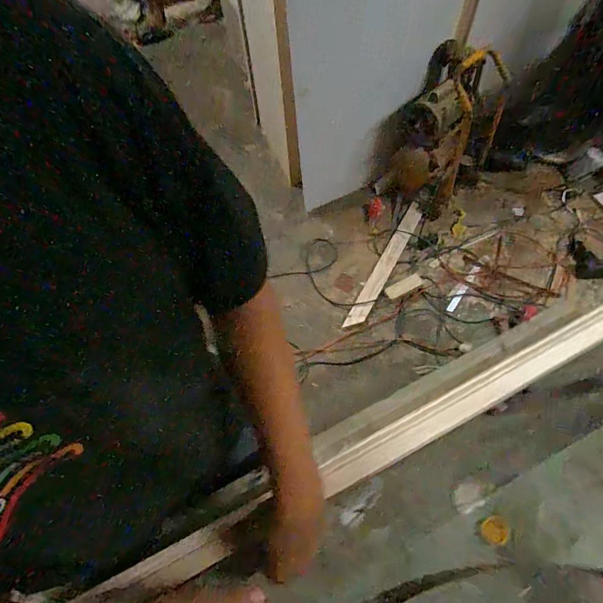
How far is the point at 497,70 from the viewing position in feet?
4.673

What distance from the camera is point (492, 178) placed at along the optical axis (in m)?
1.823

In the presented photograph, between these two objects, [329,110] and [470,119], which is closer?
[329,110]

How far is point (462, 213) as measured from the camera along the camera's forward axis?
6.029 ft

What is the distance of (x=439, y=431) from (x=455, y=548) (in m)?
0.138

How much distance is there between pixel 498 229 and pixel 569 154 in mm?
566

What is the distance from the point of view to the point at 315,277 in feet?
5.721

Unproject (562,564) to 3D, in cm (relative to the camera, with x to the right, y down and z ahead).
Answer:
(31.1, 31.3, 44.9)

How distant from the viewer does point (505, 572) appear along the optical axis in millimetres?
453

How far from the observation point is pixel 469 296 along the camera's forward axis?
64.45 inches

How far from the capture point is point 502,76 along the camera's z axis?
1416mm

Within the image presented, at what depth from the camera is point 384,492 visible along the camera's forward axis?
0.509 meters

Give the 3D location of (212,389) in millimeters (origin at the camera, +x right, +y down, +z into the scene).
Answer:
(-110, 109, 469)

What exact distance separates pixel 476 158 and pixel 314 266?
89.6cm

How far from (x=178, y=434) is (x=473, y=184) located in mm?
1804

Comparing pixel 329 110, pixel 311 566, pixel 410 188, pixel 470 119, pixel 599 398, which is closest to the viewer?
pixel 311 566

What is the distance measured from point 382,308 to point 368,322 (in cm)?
10.3

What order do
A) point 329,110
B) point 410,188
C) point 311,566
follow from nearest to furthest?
point 311,566, point 329,110, point 410,188

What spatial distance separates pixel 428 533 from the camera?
0.482m

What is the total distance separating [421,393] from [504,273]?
1.338m

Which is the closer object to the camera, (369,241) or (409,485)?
(409,485)

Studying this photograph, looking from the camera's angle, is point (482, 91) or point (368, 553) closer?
point (368, 553)

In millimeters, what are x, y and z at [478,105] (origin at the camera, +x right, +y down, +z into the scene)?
(719, -797, 1532)
